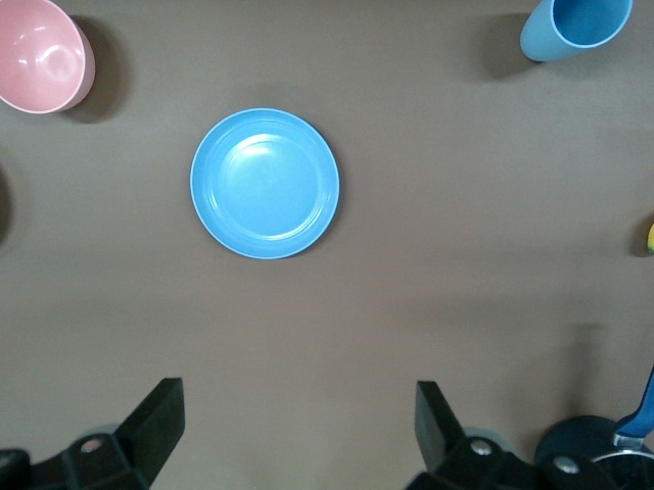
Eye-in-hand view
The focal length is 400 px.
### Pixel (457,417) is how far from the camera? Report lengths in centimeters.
60.0 centimeters

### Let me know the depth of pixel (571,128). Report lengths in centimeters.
50.8 centimeters

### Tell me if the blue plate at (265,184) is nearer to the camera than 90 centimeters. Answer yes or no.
yes

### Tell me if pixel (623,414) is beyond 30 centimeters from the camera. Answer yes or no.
yes

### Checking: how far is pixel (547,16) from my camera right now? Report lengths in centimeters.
40.4 centimeters

